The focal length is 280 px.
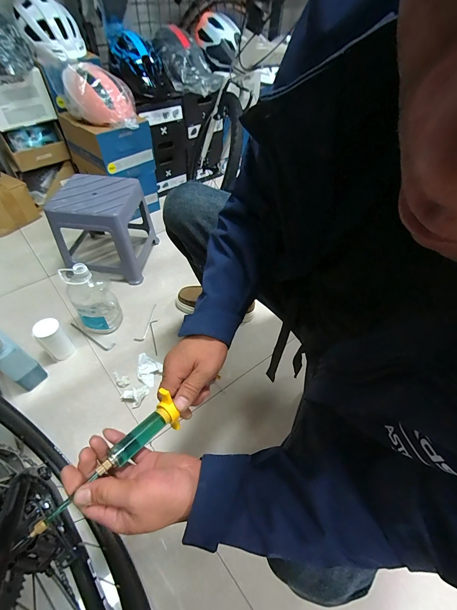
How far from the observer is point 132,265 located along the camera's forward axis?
1.066 metres

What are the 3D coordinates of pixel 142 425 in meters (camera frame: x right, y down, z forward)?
(-0.107, 0.154, 0.322)

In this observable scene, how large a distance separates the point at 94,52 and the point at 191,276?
3.276 feet

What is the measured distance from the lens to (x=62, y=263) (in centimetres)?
107.1

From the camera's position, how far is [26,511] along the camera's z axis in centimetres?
26.8

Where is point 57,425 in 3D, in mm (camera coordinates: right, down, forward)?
(-446, 323, 666)

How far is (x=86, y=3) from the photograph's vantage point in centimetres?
113.0

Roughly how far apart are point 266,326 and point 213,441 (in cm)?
41.6

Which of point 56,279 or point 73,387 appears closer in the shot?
point 73,387

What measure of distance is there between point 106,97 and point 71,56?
0.738 feet

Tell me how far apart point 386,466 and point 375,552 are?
0.290ft

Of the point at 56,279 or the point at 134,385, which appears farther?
the point at 56,279

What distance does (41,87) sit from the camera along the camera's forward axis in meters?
1.127

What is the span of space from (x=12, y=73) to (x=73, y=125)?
8.88 inches

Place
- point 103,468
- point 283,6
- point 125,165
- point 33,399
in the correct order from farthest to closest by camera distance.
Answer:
point 283,6
point 125,165
point 33,399
point 103,468

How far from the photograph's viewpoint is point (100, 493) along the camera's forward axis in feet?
0.815

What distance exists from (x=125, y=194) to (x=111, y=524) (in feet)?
3.181

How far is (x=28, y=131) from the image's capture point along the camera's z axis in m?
1.180

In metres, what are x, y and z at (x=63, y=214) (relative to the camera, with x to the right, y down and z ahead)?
(-0.521, -0.269, 0.892)

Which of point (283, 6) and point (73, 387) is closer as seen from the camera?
point (73, 387)

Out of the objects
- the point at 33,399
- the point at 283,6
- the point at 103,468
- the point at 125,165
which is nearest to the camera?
the point at 103,468

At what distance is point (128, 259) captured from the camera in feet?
3.443

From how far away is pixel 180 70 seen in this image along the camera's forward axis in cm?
125.8
